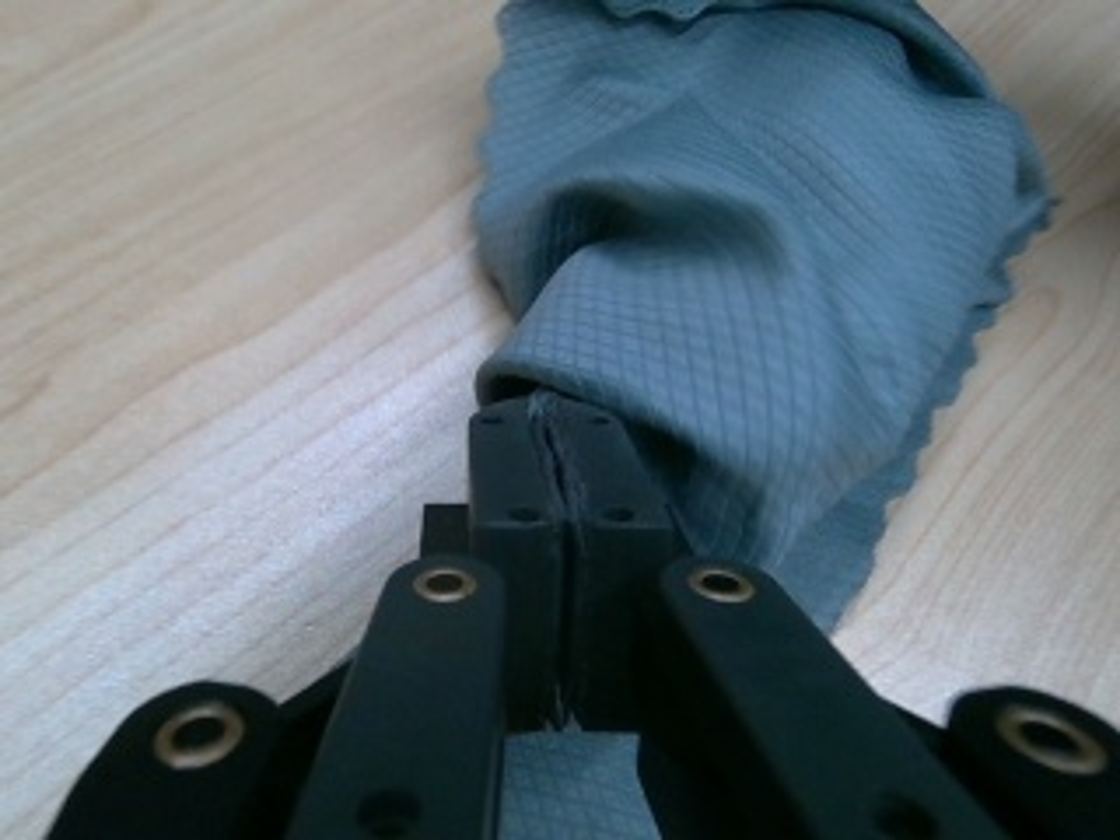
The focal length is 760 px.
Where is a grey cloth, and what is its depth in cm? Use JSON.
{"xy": [764, 201], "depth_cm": 11.6}
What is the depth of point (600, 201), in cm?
13.0
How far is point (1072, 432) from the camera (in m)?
0.16
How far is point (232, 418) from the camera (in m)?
0.15
